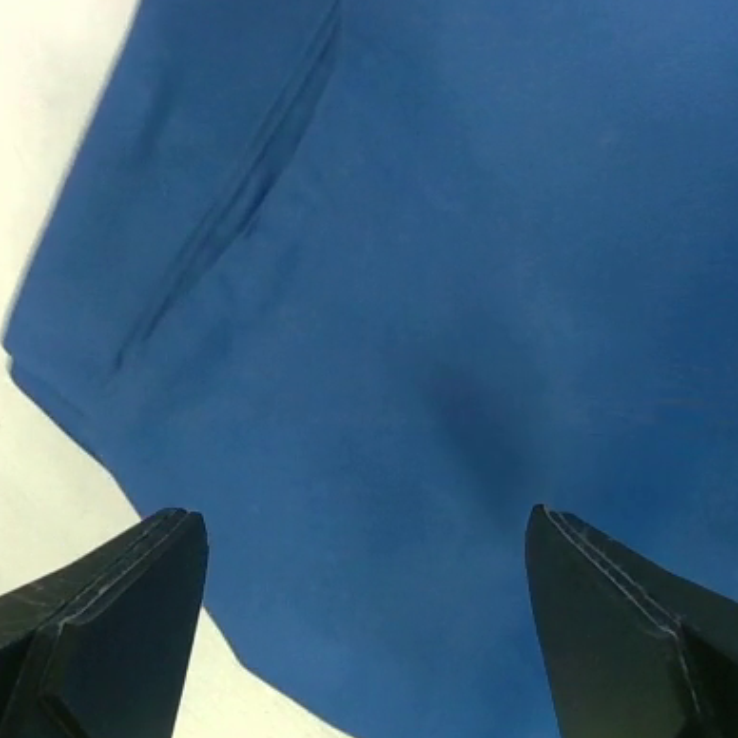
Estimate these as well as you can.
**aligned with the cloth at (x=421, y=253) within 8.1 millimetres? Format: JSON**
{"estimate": false}

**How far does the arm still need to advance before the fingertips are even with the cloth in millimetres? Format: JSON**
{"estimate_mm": 91}

